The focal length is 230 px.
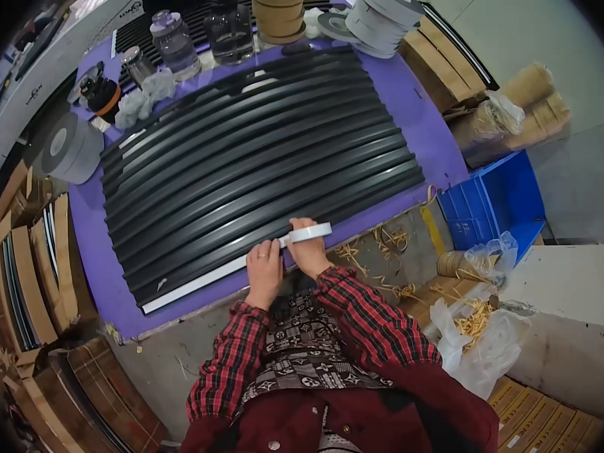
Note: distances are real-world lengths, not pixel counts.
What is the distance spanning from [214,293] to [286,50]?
2.193 ft

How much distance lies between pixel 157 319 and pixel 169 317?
3.6 cm

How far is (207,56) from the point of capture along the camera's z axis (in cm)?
54.2

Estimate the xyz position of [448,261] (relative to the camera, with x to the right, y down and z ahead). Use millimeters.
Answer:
(903, 205, 1219)

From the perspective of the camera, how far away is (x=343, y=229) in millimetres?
523

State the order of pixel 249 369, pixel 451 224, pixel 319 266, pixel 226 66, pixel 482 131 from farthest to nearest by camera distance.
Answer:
pixel 451 224, pixel 482 131, pixel 226 66, pixel 319 266, pixel 249 369

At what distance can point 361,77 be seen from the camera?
0.55 m

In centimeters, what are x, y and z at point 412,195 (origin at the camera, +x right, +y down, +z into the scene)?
(28.9, -8.3, 55.7)

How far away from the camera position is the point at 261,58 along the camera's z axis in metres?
0.53

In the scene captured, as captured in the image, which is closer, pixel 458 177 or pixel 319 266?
pixel 319 266

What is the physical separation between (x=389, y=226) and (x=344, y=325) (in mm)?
1019

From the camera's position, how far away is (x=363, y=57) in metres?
0.56

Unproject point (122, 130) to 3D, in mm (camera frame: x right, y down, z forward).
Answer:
(-519, -287, 481)

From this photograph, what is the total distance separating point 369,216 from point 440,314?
596 millimetres

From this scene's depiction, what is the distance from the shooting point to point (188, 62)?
45.9 cm

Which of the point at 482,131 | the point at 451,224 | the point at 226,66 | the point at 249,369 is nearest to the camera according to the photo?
the point at 249,369

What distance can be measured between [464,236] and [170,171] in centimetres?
158.0

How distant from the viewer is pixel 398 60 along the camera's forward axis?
583 millimetres

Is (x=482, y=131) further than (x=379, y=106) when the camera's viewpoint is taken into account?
Yes

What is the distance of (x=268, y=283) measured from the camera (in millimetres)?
437

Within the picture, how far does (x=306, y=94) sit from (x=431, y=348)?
60.1 cm

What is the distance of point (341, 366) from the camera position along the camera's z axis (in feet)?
0.85
